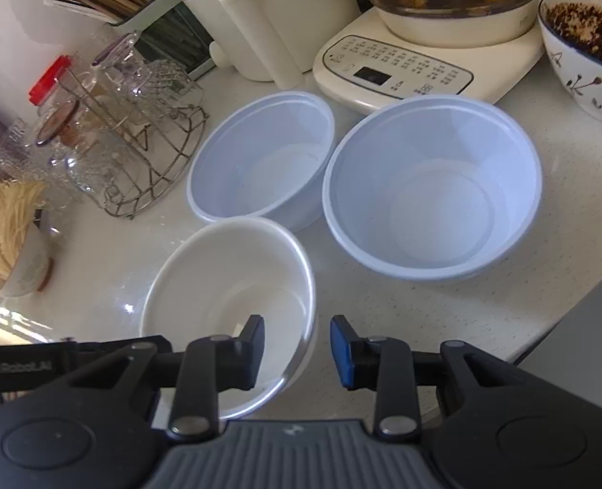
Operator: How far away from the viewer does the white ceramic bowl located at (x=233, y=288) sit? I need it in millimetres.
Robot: 205 millimeters
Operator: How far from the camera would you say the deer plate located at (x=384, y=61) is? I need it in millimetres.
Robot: I don't see the deer plate anywhere in the frame.
